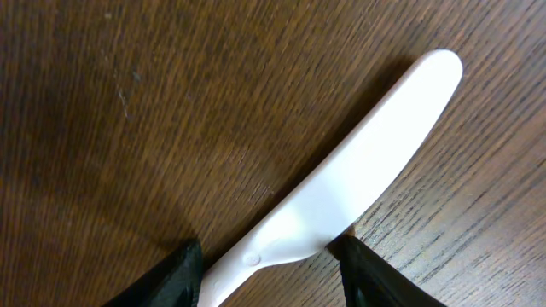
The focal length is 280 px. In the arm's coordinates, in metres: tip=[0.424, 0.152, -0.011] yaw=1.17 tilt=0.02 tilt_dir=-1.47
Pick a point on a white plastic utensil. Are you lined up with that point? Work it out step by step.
White plastic utensil: pixel (345, 183)
Going straight down, the gripper lands at: (270, 252)
Offset right in the picture: about 0.021 m
Offset up in the picture: about 0.030 m
Picture right, in the arm's axes = (cos(yaw), sin(yaw)) = (cos(1.17), sin(1.17)) = (0.390, 0.921)
Picture up, in the arm's axes = (-sin(yaw), cos(yaw)) = (-0.921, 0.390)
Move = offset right * picture right + offset up * picture up = 0.021 * (0.390, 0.921) + 0.030 * (-0.921, 0.390) = (-0.019, 0.031) m
Goal = tip + move = (0.424, 0.152) + (-0.019, 0.031) = (0.405, 0.183) m
Distance to move = sqrt((-0.019)^2 + 0.031^2) = 0.036 m
Lined up (within 0.02 m)? 0.036 >= 0.02, so no
